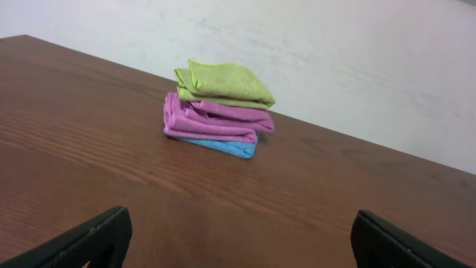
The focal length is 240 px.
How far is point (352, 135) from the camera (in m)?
0.67
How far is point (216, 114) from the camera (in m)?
0.38
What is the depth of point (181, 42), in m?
0.59
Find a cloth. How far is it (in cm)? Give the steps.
Pixel: (224, 83)
Endpoints: (177, 79), (266, 88)
Span in pixels = √((266 - 177)² + (88 - 79)²) = 89 px
Real span ≈ 15.1 cm
Depth = focal length × real span / span in pixels = 240 × 15.1 / 89 = 40.7 cm
